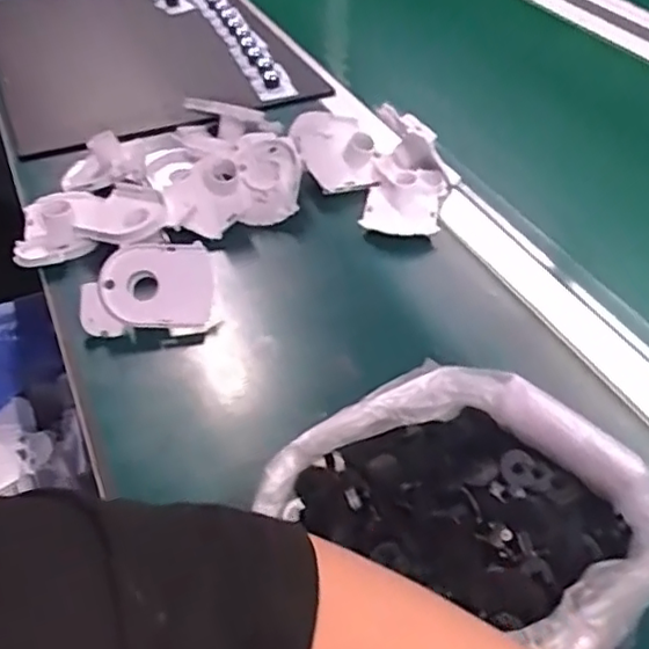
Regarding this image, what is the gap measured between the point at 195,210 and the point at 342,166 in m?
0.160

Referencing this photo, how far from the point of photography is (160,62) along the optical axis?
110.1cm

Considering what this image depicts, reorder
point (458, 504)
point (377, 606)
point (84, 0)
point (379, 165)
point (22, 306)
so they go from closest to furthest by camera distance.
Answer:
point (377, 606) < point (458, 504) < point (379, 165) < point (22, 306) < point (84, 0)

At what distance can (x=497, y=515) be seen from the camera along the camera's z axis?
36.8 cm

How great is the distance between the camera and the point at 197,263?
1.758 ft

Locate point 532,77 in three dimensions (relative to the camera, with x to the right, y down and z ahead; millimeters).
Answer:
(441, -525, 1463)

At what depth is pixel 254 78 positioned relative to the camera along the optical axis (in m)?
0.812

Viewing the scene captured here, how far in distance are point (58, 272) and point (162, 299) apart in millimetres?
116

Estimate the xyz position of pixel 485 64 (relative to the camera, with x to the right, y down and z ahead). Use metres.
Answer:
(0.338, -0.548, 1.452)

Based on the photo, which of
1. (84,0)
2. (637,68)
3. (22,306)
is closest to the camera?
(22,306)

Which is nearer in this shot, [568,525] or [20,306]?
[568,525]

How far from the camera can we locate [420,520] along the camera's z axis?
0.359 metres

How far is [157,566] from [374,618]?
0.080 m

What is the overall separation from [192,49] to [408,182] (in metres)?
0.614

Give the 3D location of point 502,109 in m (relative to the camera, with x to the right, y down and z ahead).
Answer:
(0.393, -0.474, 1.522)

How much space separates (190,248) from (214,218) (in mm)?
80

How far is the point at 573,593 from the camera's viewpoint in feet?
1.052

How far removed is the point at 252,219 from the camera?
0.621 meters

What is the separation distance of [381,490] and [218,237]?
31.7 cm

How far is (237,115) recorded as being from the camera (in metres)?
0.700

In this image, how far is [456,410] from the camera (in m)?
0.382

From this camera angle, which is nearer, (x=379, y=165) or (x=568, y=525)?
(x=568, y=525)

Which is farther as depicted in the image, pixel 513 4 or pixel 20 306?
pixel 513 4
